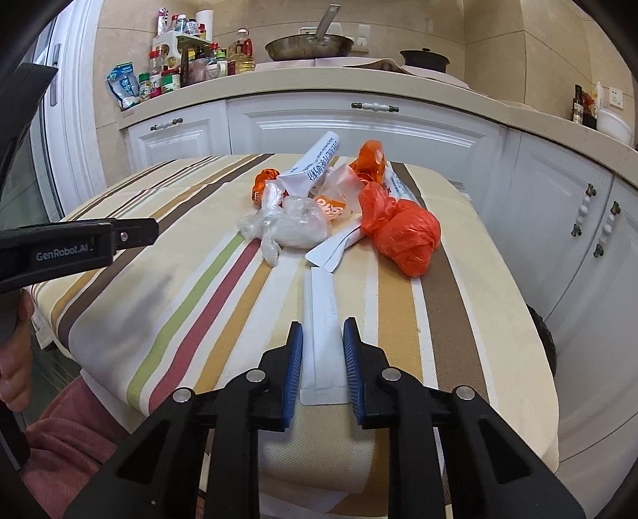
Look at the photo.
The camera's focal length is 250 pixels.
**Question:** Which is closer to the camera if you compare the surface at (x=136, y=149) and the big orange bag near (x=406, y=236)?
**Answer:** It looks like the big orange bag near (x=406, y=236) is nearer.

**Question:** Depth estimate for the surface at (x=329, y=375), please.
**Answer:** Close to 104 mm.

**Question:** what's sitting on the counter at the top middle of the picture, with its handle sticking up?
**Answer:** a metal frying pan

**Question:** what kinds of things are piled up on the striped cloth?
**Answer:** orange plastic bags, clear plastic bags, white wrappers

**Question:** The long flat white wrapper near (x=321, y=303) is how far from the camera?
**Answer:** Somewhere near 137 mm.

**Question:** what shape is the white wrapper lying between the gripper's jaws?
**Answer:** it's a long, thin, flat rectangle.

